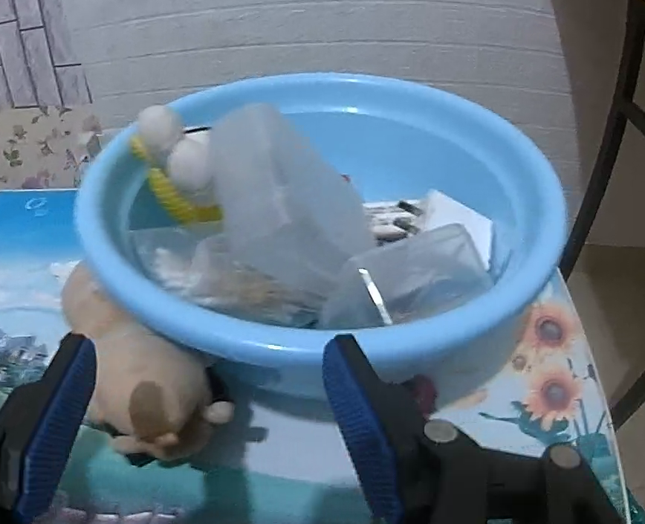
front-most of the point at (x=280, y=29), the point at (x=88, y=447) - The point at (x=88, y=447).
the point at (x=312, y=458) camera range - 204 mm.
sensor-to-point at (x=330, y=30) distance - 724 mm.
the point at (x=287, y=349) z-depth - 136 mm.
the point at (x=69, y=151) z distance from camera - 902 mm.
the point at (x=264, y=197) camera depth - 155 mm.
